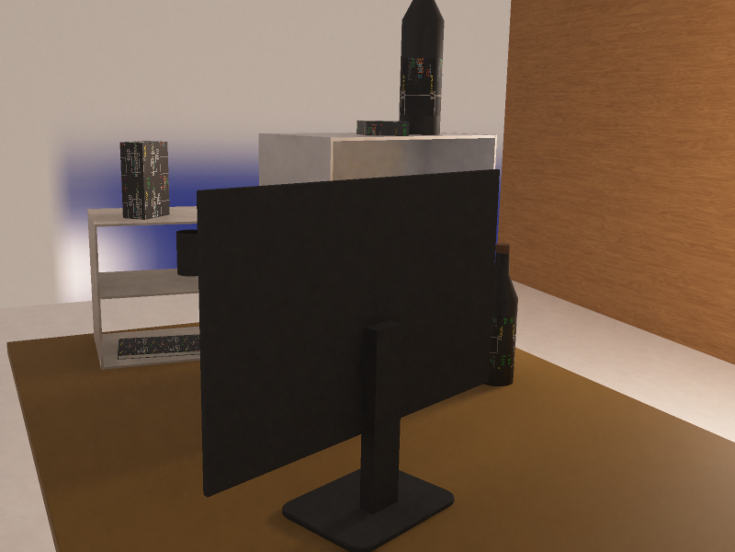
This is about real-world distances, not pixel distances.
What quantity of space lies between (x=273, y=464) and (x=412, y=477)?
0.318 m

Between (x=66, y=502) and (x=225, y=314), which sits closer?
(x=225, y=314)

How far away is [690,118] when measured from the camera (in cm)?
491.9

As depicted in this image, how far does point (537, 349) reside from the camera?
4.933m

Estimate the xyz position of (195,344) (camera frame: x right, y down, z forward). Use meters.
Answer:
(-0.411, 0.163, 1.897)

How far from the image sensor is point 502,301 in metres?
1.657

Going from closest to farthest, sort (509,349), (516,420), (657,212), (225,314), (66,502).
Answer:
1. (225,314)
2. (66,502)
3. (516,420)
4. (509,349)
5. (657,212)

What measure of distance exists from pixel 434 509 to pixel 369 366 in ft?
0.781

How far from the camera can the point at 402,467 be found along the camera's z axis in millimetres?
1301

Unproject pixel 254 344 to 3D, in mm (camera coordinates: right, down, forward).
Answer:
(-135, 82, 950)

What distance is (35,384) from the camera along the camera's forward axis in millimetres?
1649

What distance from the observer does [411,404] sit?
1.199 meters

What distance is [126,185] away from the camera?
5.787ft

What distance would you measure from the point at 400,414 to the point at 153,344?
934 millimetres

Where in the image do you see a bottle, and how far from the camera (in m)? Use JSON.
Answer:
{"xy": [503, 321], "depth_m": 1.666}

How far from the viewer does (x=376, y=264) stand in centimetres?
109.0

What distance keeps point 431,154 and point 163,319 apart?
389.6cm

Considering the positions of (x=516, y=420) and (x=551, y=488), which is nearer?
(x=551, y=488)

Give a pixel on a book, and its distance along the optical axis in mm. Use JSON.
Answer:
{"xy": [158, 346], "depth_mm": 1876}
